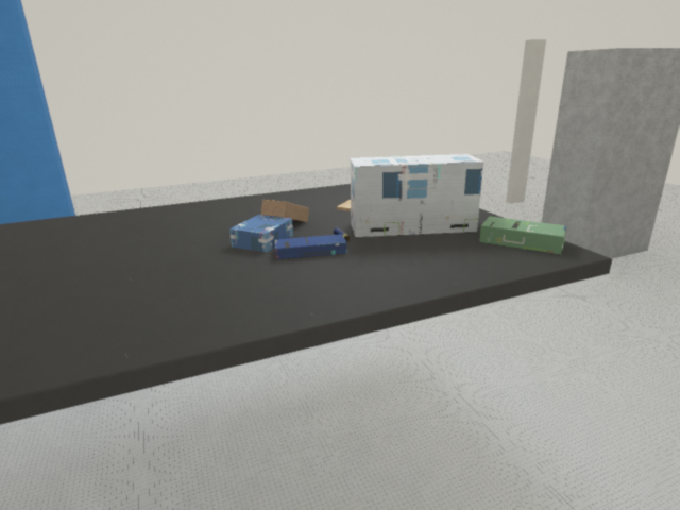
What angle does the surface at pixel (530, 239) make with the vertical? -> 0°
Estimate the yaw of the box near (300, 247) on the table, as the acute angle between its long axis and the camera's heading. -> 80°
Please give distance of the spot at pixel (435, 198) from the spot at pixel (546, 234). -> 210 millimetres
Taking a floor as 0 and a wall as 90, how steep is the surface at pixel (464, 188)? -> 90°
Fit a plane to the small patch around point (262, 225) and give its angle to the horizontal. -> 0°
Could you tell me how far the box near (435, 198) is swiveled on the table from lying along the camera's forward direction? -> 86°
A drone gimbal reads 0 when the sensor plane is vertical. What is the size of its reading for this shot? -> 22°
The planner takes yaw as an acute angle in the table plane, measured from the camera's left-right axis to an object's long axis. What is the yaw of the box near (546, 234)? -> 30°
